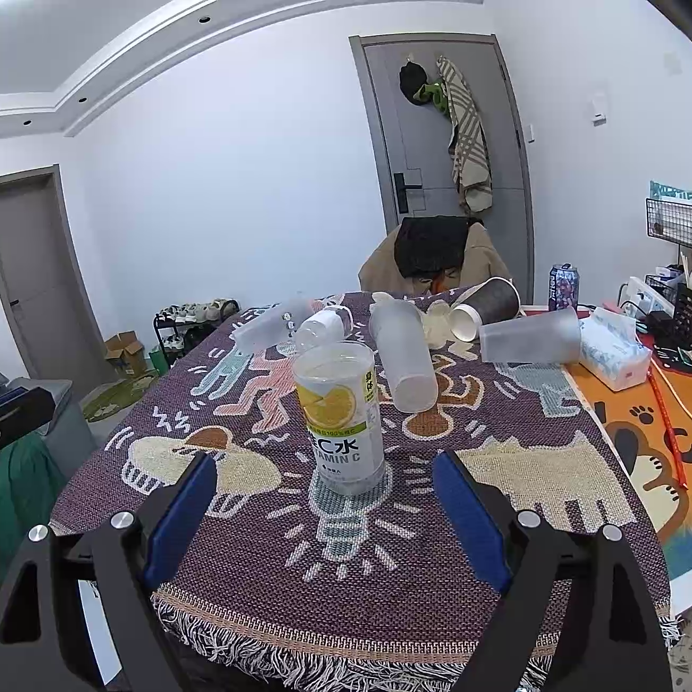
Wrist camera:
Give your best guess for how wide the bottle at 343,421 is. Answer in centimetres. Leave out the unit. 5.8
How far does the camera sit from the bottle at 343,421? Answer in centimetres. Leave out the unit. 23.7
